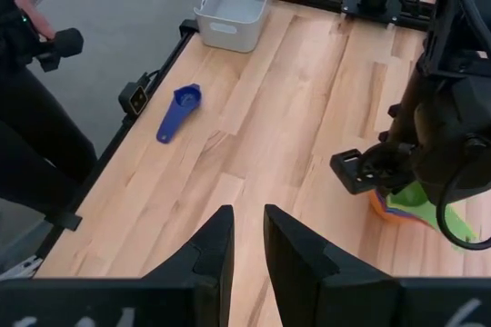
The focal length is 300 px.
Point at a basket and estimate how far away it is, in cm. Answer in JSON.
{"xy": [224, 26], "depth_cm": 60.4}
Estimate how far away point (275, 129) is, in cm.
55.5
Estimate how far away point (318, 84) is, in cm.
60.1
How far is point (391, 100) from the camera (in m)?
0.57
